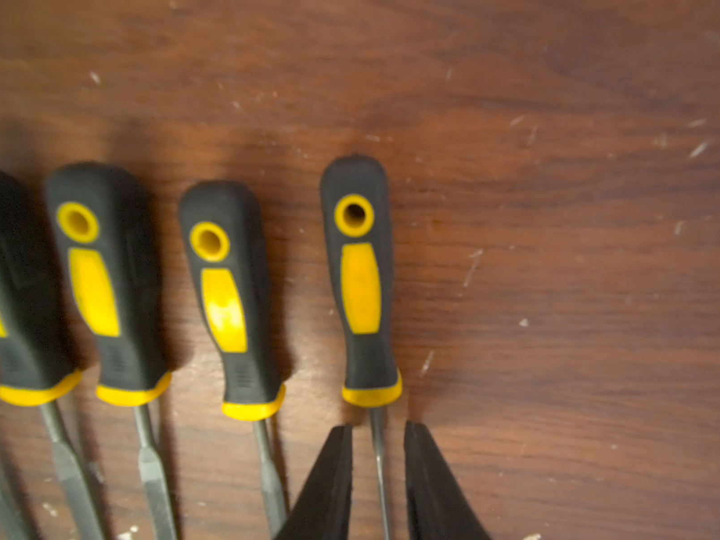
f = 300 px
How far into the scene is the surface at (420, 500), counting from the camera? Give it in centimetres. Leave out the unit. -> 7.6
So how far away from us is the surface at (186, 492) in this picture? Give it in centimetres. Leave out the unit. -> 10.8
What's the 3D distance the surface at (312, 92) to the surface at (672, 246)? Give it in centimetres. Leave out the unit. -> 10.4
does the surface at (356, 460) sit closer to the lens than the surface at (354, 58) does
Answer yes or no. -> no
